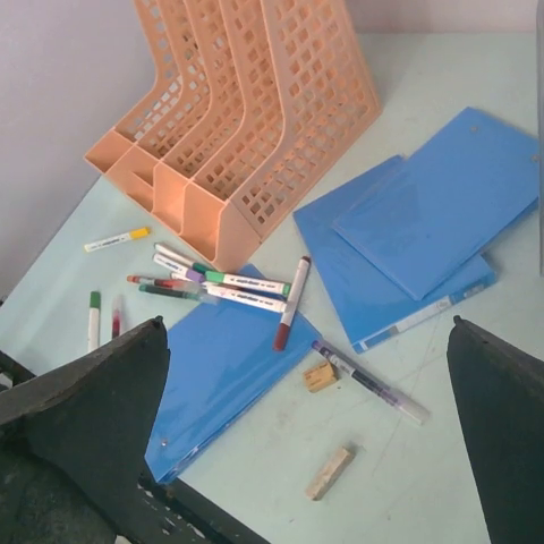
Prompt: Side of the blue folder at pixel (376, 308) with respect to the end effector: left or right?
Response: right

